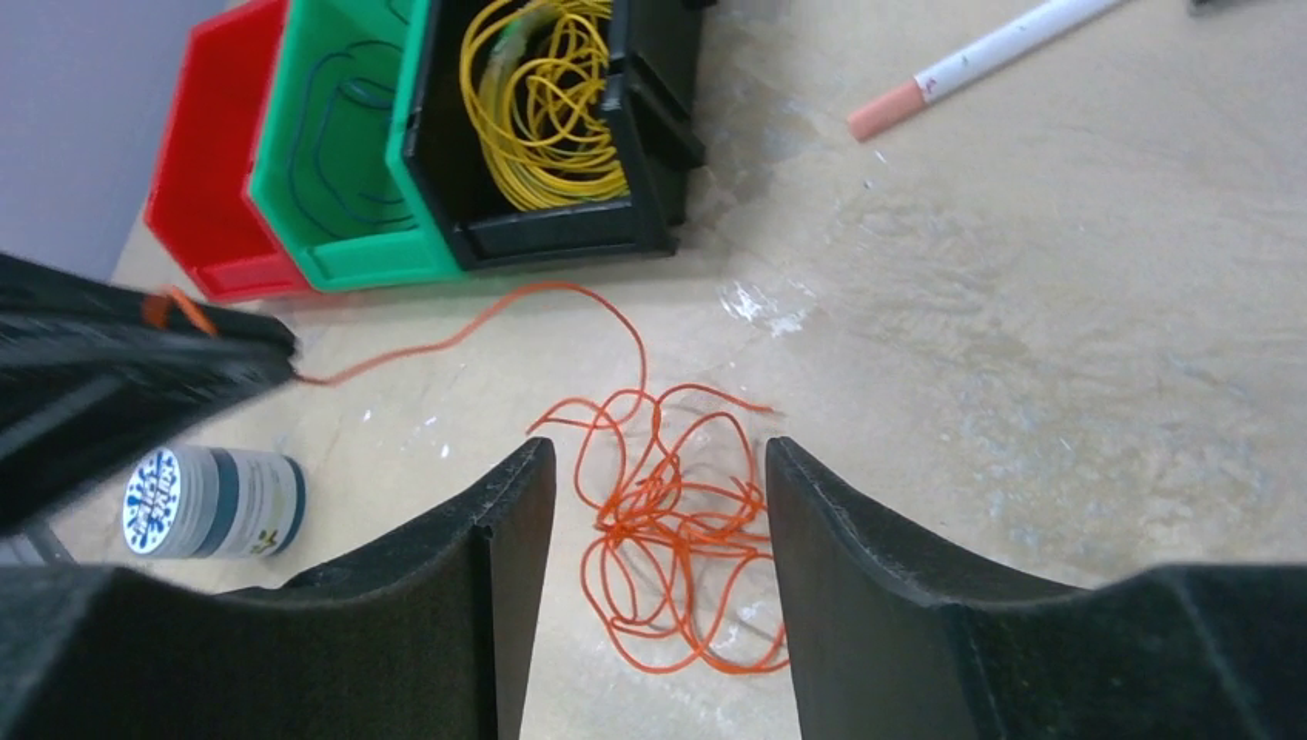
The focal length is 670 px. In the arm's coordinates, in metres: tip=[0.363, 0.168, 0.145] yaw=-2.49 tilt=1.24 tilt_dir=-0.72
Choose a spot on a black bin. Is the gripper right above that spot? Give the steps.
Black bin: pixel (563, 238)
Spot straight below the gripper: (826, 505)
Offset right in the picture: about -0.102 m
Offset up in the picture: about 0.123 m
Picture right, in the arm's axes = (cos(yaw), sin(yaw)) = (cos(-2.49), sin(-2.49)) = (-0.795, -0.606)
Picture up, in the arm's axes = (-sin(yaw), cos(yaw)) = (0.606, -0.795)
Move = offset right * picture right + offset up * picture up = -0.102 * (-0.795, -0.606) + 0.123 * (0.606, -0.795) = (0.156, -0.036) m
New position = tip + move = (0.363, 0.168) + (0.156, -0.036) = (0.519, 0.132) m
Distance to move = sqrt(0.156^2 + (-0.036)^2) = 0.160 m
Lined up (within 0.02 m)? 0.160 >= 0.02, so no
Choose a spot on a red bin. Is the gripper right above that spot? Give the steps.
Red bin: pixel (233, 270)
Spot straight below the gripper: (826, 505)
Offset right in the picture: about -0.358 m
Offset up in the picture: about 0.161 m
Picture right, in the arm's axes = (cos(yaw), sin(yaw)) = (cos(-2.49), sin(-2.49)) = (-0.795, -0.606)
Picture up, in the arm's axes = (-sin(yaw), cos(yaw)) = (0.606, -0.795)
Move = offset right * picture right + offset up * picture up = -0.358 * (-0.795, -0.606) + 0.161 * (0.606, -0.795) = (0.382, 0.089) m
New position = tip + move = (0.363, 0.168) + (0.382, 0.089) = (0.745, 0.257) m
Distance to move = sqrt(0.382^2 + 0.089^2) = 0.392 m
Lined up (within 0.02 m)? 0.392 >= 0.02, so no
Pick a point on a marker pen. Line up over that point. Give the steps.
Marker pen: pixel (987, 63)
Spot straight below the gripper: (826, 505)
Offset right in the picture: about 0.079 m
Offset up in the picture: about 0.166 m
Picture right, in the arm's axes = (cos(yaw), sin(yaw)) = (cos(-2.49), sin(-2.49)) = (-0.795, -0.606)
Picture up, in the arm's axes = (-sin(yaw), cos(yaw)) = (0.606, -0.795)
Move = offset right * picture right + offset up * picture up = 0.079 * (-0.795, -0.606) + 0.166 * (0.606, -0.795) = (0.038, -0.180) m
New position = tip + move = (0.363, 0.168) + (0.038, -0.180) = (0.401, -0.012) m
Distance to move = sqrt(0.038^2 + (-0.180)^2) = 0.184 m
Already lined up (within 0.02 m)? 0.184 >= 0.02, so no
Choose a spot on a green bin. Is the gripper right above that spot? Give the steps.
Green bin: pixel (370, 262)
Spot straight below the gripper: (826, 505)
Offset right in the picture: about -0.231 m
Offset up in the picture: about 0.139 m
Picture right, in the arm's axes = (cos(yaw), sin(yaw)) = (cos(-2.49), sin(-2.49)) = (-0.795, -0.606)
Picture up, in the arm's axes = (-sin(yaw), cos(yaw)) = (0.606, -0.795)
Move = offset right * picture right + offset up * picture up = -0.231 * (-0.795, -0.606) + 0.139 * (0.606, -0.795) = (0.268, 0.029) m
New position = tip + move = (0.363, 0.168) + (0.268, 0.029) = (0.631, 0.197) m
Distance to move = sqrt(0.268^2 + 0.029^2) = 0.270 m
Lined up (within 0.02 m)? 0.270 >= 0.02, so no
